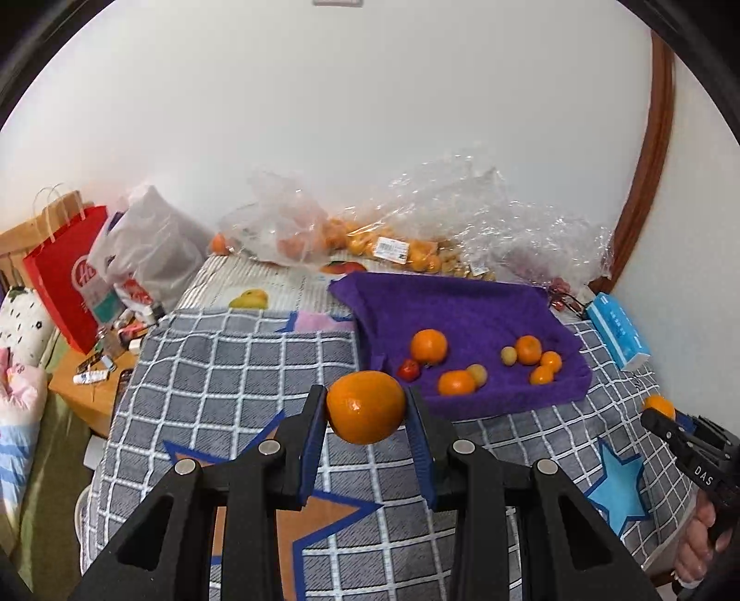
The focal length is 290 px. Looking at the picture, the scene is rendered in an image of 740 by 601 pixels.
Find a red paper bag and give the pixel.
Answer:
(65, 282)

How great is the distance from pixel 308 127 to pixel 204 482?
521 mm

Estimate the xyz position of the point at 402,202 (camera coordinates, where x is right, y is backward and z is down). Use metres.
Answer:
(0.063, -0.455, -0.204)

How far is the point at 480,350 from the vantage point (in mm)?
358

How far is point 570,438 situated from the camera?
267 mm

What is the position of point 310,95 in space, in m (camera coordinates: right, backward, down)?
(-0.094, -0.368, -0.388)

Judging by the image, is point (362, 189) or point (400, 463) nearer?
point (400, 463)

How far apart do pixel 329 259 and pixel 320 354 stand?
0.212 meters

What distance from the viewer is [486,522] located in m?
0.047

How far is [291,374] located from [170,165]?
50.1cm

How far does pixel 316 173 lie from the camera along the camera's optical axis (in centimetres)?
46.5

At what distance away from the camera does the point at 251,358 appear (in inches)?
11.99

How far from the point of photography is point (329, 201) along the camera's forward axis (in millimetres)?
502

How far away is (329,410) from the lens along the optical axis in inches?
4.11

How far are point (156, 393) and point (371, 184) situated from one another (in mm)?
475

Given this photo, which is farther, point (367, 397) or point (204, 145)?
point (204, 145)

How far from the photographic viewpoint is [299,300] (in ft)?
1.272
